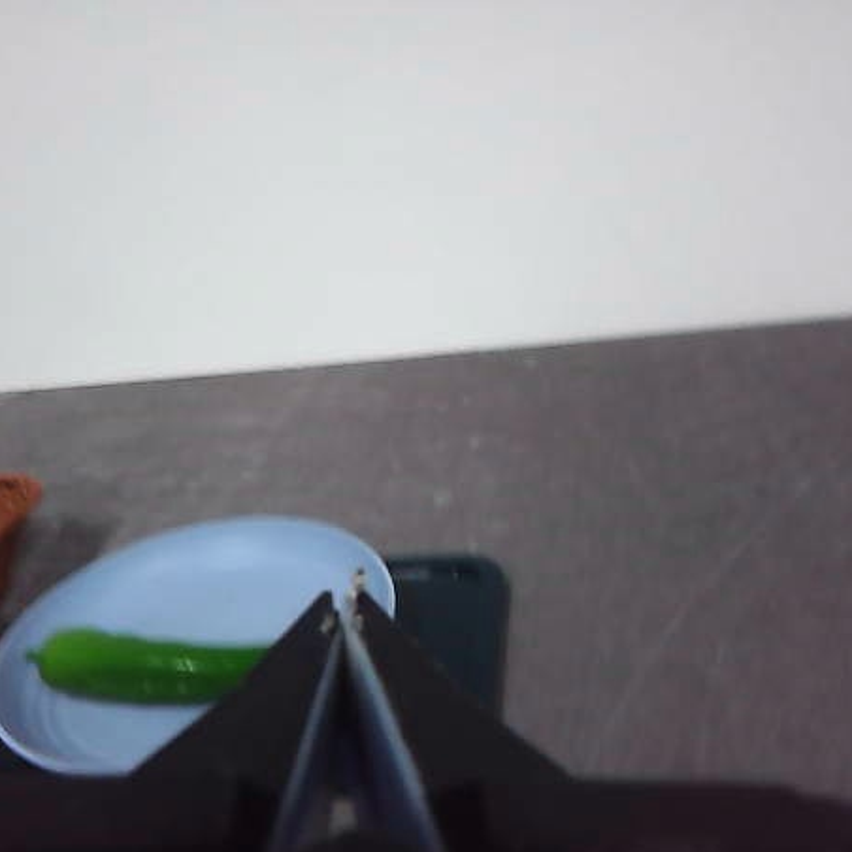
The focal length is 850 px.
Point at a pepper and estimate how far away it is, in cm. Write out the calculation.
Position in the image: (83, 660)
Opposite edges: (140, 701), (147, 640)
Size in pixels = √((147 - 140)² + (701 - 640)²) = 61 px
Real size ≈ 2.8 cm
Depth = focal length · real size / size in pixels = 850 · 2.8 / 61 = 39.0 cm
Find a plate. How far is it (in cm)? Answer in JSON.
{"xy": [229, 579], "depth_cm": 49.1}
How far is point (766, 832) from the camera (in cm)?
5.4
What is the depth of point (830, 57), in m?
0.632
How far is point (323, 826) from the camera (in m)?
0.113
